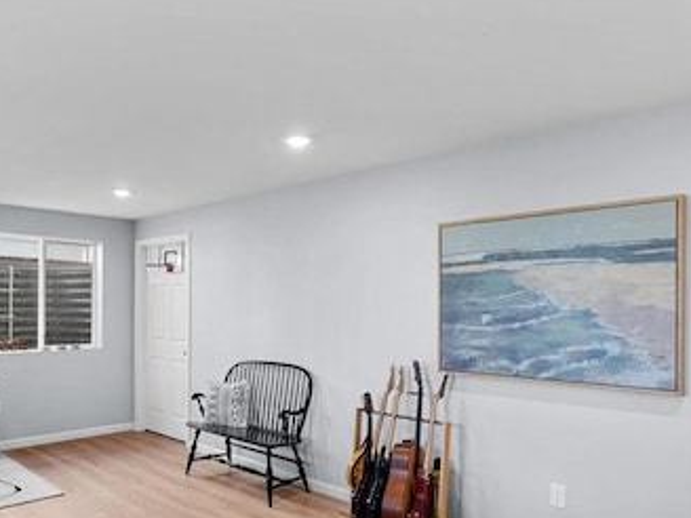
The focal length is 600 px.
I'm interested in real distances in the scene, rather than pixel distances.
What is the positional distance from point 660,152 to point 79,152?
313 cm

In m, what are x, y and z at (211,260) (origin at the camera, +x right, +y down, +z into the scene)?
(-1.26, 0.02, 5.38)

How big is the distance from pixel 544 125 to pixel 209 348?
3.41 m

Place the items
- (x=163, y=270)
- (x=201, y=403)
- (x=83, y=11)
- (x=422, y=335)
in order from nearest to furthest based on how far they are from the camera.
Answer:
(x=83, y=11), (x=422, y=335), (x=201, y=403), (x=163, y=270)

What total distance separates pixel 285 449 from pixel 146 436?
6.91ft

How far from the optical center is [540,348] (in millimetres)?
3322

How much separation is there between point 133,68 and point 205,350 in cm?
350

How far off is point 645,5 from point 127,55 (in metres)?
1.75

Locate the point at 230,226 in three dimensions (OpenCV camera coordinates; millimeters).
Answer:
(-1042, -280, 5211)

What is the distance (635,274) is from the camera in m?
3.07

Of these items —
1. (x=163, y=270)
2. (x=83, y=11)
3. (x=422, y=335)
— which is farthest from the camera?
(x=163, y=270)

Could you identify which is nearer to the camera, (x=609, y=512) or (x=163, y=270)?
(x=609, y=512)

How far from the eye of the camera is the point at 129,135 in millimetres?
3217

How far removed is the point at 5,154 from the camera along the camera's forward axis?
3526 millimetres

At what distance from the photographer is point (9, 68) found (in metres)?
2.26

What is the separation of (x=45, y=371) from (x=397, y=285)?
12.3 ft

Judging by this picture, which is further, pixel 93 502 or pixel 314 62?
pixel 93 502

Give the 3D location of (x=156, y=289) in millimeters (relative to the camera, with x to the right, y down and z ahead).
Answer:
(-2040, 331, 6151)

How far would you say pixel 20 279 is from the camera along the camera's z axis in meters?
5.54

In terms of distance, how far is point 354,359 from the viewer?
13.8ft

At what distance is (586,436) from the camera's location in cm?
318

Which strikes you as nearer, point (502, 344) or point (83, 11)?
point (83, 11)

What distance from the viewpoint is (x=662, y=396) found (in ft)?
9.79
